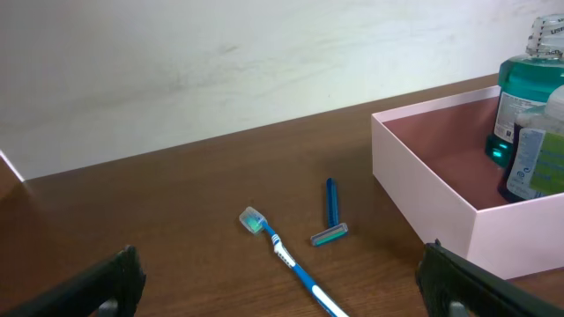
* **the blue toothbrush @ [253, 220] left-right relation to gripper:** Left.
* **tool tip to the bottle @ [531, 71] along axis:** 23 cm.
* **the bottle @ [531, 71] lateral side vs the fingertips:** Right.
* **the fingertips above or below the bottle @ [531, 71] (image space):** Below.
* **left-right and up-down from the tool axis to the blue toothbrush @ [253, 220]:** Left 4 cm, down 15 cm.
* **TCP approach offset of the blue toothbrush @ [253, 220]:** 21 cm.
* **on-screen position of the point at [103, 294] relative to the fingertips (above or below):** Below.
